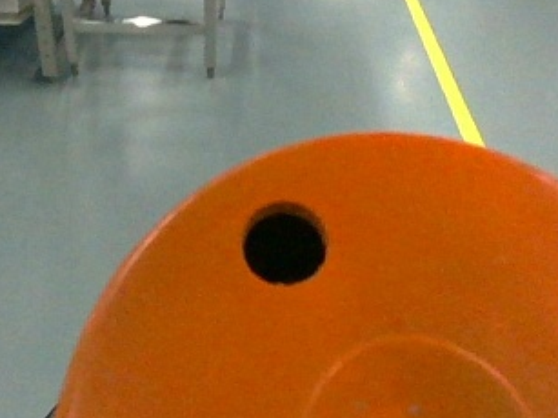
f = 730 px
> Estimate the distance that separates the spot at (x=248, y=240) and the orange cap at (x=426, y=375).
Roughly 0.024 m.
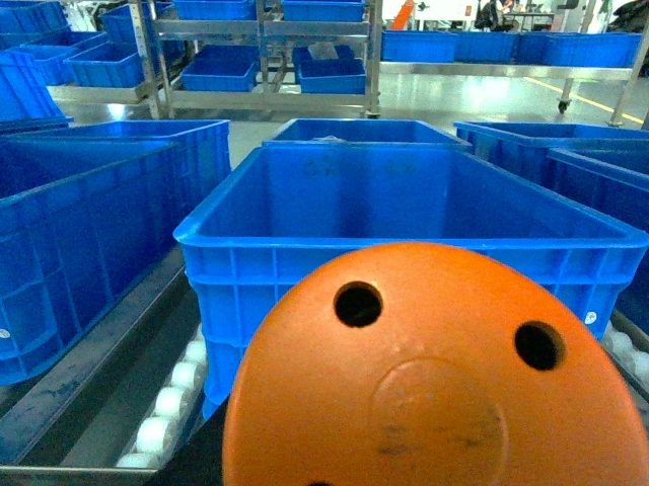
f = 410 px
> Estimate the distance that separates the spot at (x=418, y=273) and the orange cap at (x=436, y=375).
Roughly 0.020 m.
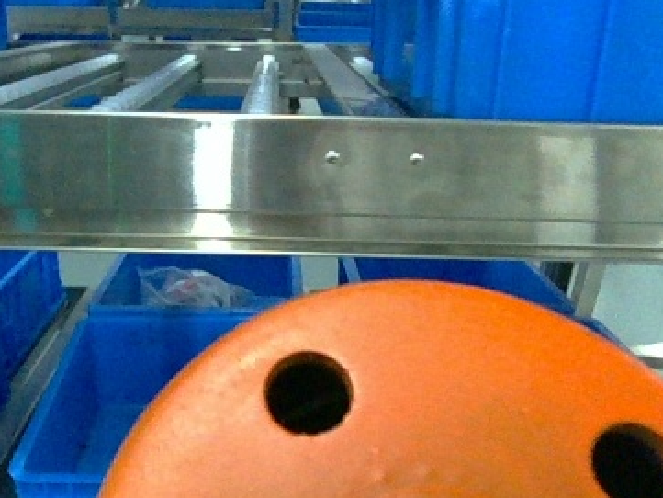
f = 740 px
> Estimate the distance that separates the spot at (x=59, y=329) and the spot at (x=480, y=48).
Roughly 1.141 m.
